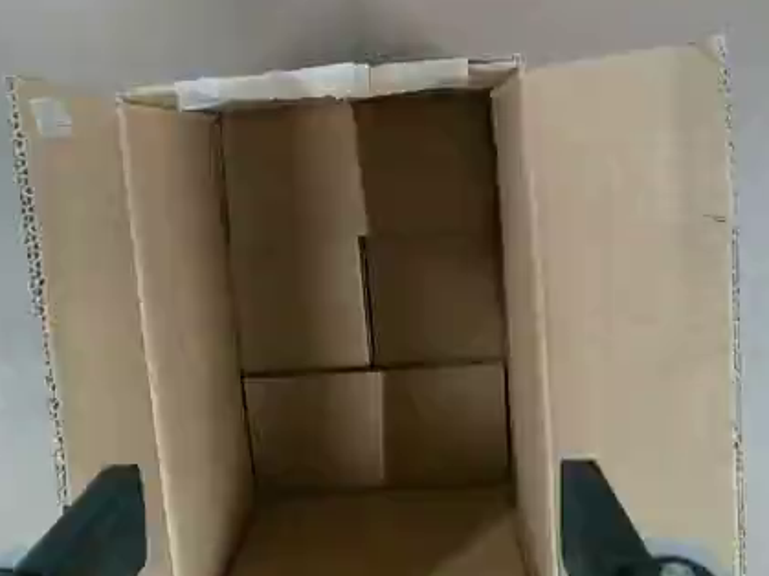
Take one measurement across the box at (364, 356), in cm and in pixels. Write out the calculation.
True span ≈ 30.4 cm
Edge pixels: (47, 372), (733, 338)
Span in pixels = √((733 - 47)² + (372 - 338)²) = 687 px
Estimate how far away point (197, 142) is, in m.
0.53
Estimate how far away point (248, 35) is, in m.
0.59
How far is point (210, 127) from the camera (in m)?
0.56
